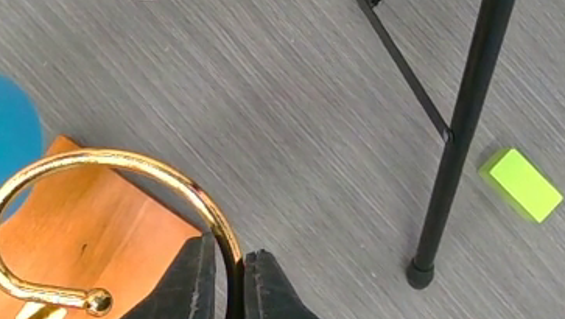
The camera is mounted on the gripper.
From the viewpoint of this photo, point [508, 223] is 49.2 cm away.
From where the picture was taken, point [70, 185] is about 44.2 cm away.
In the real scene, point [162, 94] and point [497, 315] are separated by 28.6 cm, point to point.
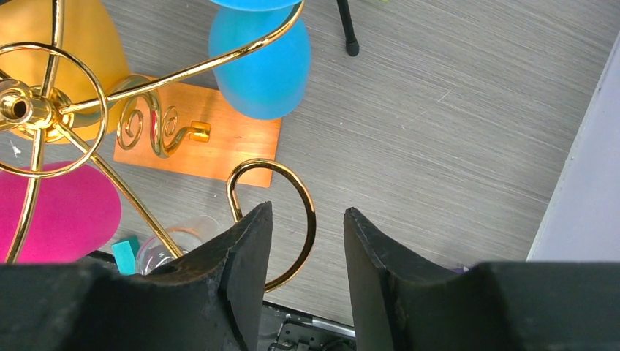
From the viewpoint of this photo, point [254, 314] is 11.0 cm away.
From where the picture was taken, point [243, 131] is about 43.7 cm away.
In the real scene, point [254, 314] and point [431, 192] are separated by 43.7 cm, point to point.
